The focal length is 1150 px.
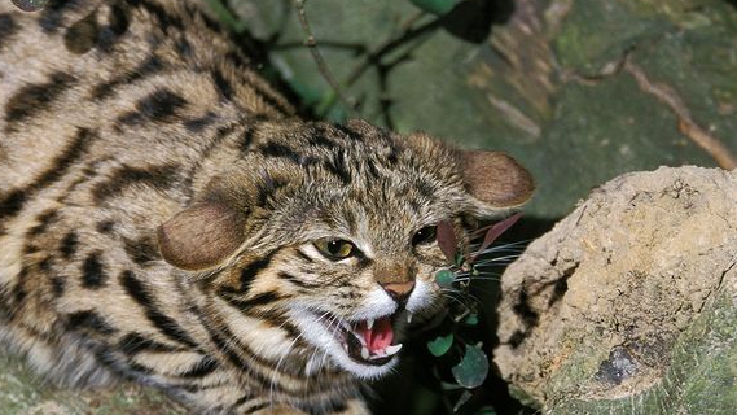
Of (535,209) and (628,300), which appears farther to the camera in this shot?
(535,209)

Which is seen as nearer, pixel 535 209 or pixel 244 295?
pixel 244 295

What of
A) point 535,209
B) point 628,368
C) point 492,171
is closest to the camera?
point 628,368

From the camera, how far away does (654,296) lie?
348 centimetres

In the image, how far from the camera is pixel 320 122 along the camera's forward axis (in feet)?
14.3

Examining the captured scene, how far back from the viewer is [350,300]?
3.80 metres

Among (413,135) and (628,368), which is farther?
(413,135)

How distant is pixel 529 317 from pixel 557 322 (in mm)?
254

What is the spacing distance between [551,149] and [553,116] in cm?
15

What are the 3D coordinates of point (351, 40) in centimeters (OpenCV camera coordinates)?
(-8, -80, 553)

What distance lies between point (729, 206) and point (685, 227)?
147 millimetres

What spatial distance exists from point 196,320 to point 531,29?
81.0 inches

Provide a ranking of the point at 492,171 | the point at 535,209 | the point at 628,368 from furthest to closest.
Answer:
the point at 535,209
the point at 492,171
the point at 628,368

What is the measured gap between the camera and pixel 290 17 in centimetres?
574

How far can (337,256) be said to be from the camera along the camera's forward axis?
3867 millimetres

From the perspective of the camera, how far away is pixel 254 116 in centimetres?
460

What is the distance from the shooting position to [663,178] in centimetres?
362

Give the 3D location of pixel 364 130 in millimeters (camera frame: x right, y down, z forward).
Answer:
(-15, -285, 4257)

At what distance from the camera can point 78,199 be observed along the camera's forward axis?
4449mm

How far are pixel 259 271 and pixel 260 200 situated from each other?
248mm

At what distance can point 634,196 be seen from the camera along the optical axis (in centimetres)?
365

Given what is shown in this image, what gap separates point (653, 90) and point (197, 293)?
2148 millimetres

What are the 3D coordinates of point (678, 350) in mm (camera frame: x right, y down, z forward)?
(891, 413, 3350)
